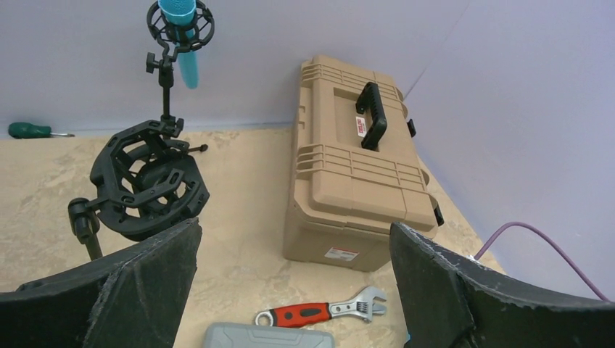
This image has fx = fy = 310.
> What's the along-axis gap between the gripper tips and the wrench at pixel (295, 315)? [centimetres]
9.3 cm.
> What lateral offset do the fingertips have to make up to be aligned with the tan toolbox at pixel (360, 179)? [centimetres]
8.3 cm right.
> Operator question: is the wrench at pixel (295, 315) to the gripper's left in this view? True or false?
True.
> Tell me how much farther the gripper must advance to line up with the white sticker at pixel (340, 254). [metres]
0.195 m.
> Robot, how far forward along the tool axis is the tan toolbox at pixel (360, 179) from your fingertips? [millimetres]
240 mm.
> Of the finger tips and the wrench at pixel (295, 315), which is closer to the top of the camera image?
The finger tips.
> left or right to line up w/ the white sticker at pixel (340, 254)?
Right.
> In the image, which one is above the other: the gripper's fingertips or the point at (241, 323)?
The gripper's fingertips.
